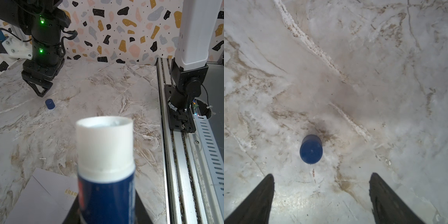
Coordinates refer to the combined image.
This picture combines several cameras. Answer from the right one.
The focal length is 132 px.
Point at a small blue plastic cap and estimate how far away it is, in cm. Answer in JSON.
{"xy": [311, 149], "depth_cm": 14.2}
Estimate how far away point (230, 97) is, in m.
0.16
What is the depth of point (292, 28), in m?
0.17
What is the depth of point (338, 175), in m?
0.17
